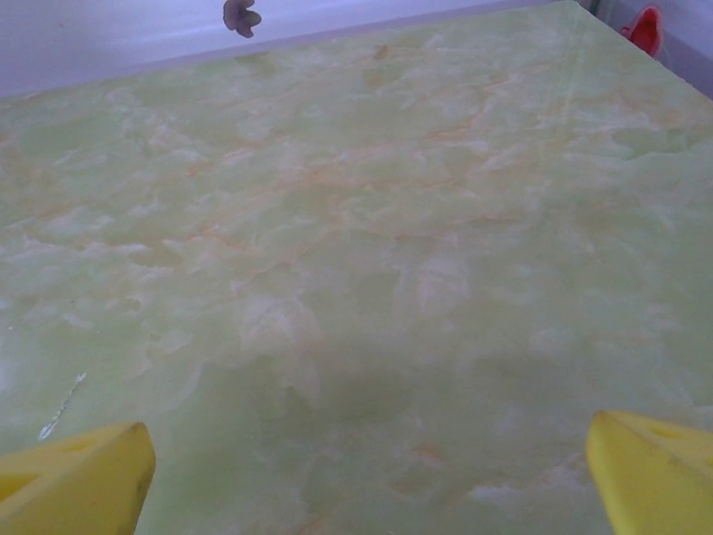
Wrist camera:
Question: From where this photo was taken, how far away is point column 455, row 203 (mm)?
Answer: 227 mm

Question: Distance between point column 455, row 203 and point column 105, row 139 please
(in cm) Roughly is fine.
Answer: 25 cm

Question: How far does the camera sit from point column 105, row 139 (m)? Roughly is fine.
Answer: 0.30 m

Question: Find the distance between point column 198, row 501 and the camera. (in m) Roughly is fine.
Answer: 0.15 m

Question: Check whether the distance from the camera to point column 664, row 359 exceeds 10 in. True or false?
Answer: False

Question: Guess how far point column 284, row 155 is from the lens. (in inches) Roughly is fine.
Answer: 11 in

